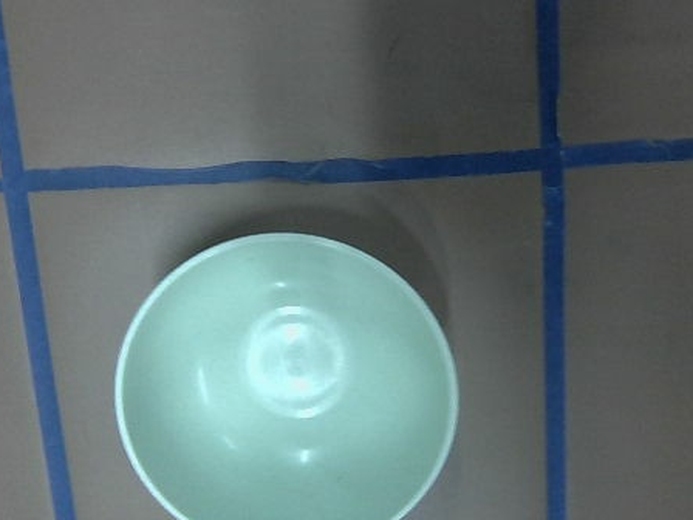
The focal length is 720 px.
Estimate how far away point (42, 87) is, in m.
0.311
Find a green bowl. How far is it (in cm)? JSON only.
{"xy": [286, 376], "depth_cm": 33.5}
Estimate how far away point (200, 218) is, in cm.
32.6
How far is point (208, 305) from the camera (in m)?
0.307
